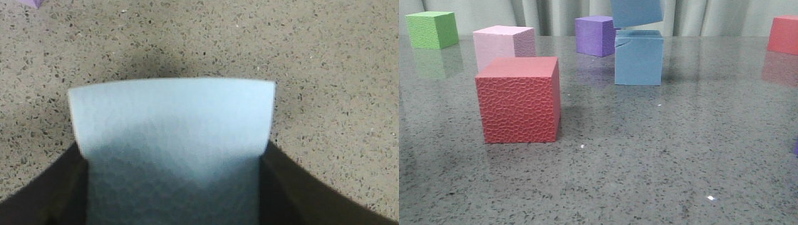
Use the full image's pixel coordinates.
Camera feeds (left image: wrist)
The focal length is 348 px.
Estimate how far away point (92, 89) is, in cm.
9.7
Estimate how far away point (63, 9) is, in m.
0.24
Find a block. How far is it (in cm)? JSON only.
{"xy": [171, 133], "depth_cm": 9.6}
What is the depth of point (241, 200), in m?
0.10
